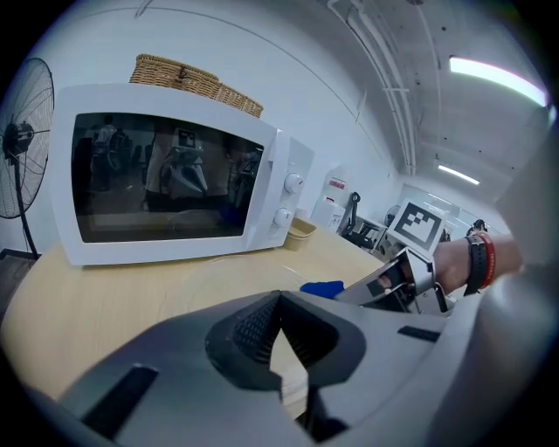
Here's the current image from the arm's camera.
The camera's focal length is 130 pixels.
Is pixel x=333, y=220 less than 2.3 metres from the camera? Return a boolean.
True
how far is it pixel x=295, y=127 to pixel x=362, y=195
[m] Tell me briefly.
About 2.08 metres, straight-line.
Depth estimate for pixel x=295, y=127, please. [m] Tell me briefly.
Approximately 1.11 metres.
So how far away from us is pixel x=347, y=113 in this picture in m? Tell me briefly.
About 1.37 metres from the camera.
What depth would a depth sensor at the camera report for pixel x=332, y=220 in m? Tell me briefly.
Maybe 1.62 metres.
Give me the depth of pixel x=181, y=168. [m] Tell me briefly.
0.14 metres, roughly.
